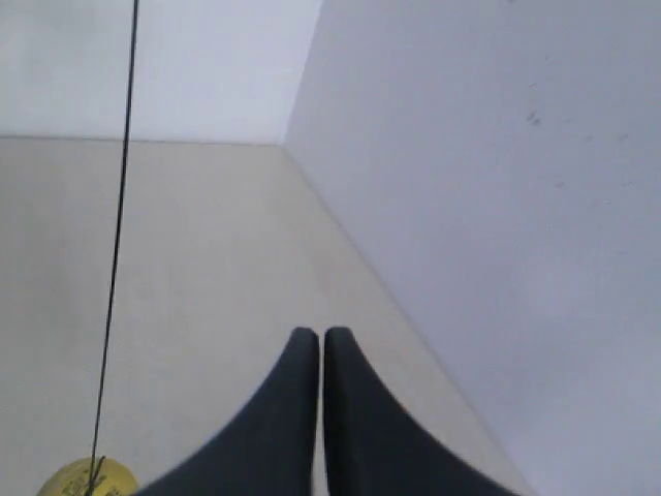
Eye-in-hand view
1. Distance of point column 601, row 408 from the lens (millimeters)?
494 mm
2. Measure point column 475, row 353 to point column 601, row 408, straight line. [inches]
6.3 in
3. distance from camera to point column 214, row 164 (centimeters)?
94.1 cm
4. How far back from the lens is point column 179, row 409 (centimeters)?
51.3 cm
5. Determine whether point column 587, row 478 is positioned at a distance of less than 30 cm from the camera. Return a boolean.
false
